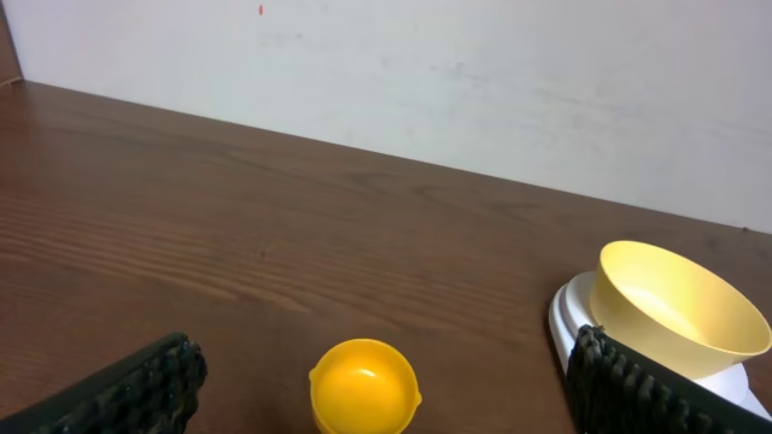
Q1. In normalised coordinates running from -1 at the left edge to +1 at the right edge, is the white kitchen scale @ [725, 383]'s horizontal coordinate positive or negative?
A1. Positive.

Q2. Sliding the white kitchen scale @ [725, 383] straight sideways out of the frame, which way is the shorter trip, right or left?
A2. Right.

